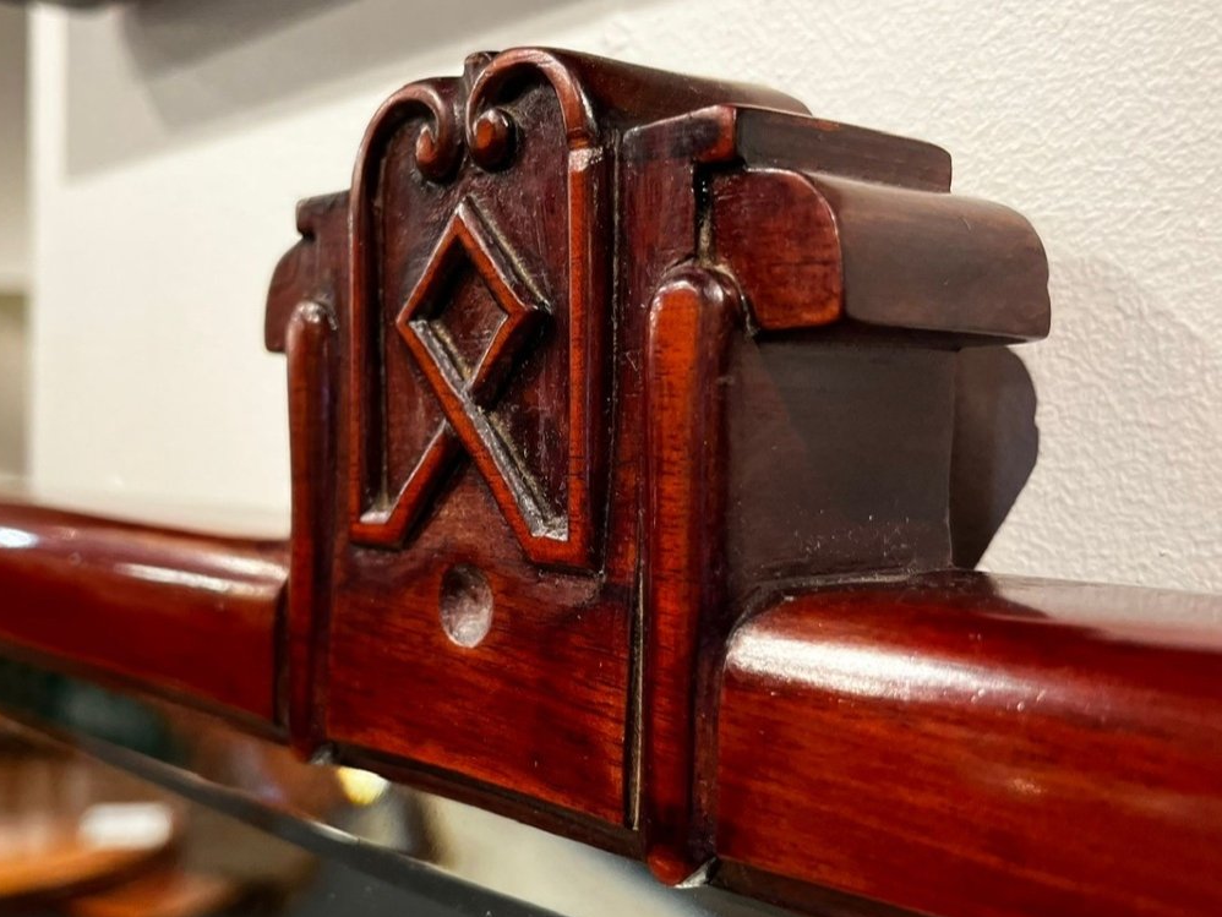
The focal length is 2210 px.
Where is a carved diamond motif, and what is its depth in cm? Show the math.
Position in the image: (473, 364)
Edge pixels: (458, 207), (511, 519)
Apparent span = √((511 - 458)² + (519 - 207)²) = 316 px
Real span ≈ 5.2 cm
Distance from the camera = focal length · real span / apparent span = 2210 · 5.2 / 316 = 36.4 cm
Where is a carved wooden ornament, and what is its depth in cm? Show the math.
Position in the image: (610, 415)
Edge pixels: (356, 762), (820, 126)
Apparent span = √((820 - 356)² + (762 - 126)²) = 787 px
Real span ≈ 12.4 cm
Distance from the camera = focal length · real span / apparent span = 2210 · 12.4 / 787 = 34.8 cm
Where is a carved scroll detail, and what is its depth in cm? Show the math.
Position in the image: (530, 310)
Edge pixels: (481, 59), (525, 553)
Apparent span = √((525 - 481)² + (553 - 59)²) = 496 px
Real span ≈ 8.1 cm
Distance from the camera = focal length · real span / apparent span = 2210 · 8.1 / 496 = 36.1 cm
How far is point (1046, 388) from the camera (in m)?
0.412
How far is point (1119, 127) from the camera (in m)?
0.399
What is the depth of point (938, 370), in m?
0.357
